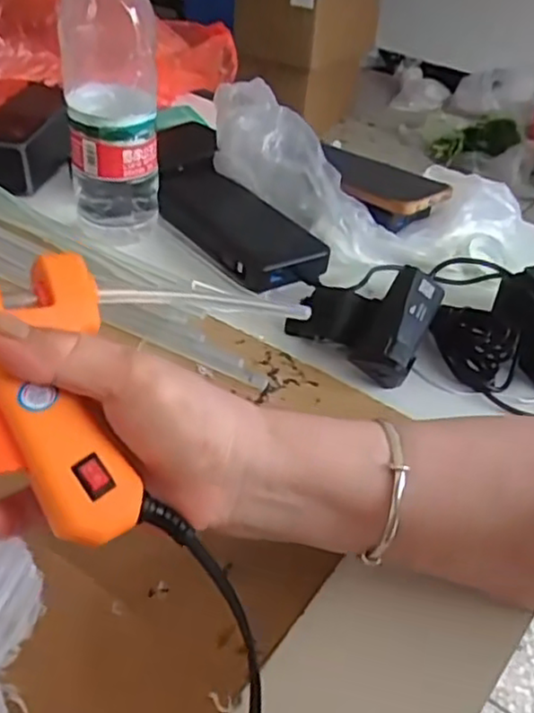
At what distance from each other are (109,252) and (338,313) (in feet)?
0.607

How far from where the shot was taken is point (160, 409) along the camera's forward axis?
25.1 centimetres

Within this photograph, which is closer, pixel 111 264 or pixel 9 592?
pixel 9 592

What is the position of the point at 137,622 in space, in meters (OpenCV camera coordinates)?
(-0.055, 0.114, 0.291)

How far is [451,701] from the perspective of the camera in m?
0.294

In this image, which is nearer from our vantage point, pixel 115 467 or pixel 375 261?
pixel 115 467

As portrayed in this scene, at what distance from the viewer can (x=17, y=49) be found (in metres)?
0.659

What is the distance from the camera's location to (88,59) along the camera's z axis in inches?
18.52

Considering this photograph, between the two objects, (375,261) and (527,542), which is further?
(375,261)

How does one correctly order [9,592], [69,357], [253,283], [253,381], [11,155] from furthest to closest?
[11,155] > [253,283] > [253,381] > [9,592] > [69,357]

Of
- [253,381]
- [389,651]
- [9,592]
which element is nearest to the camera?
[9,592]

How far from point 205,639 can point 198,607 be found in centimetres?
1.5

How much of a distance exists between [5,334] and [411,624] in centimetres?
22.9

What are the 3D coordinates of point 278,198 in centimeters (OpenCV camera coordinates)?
(1.0, -12.9, 55.2)

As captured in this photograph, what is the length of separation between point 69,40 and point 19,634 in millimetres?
377

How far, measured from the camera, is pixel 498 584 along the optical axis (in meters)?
0.300

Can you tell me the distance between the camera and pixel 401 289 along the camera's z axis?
43.6 cm

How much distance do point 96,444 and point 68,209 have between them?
14.56 inches

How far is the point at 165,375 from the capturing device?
250mm

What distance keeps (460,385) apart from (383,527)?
7.03 inches

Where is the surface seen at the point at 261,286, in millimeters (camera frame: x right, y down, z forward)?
(-4, -51, 491)

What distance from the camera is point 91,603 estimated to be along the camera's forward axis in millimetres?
295

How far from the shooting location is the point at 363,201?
1.774 feet
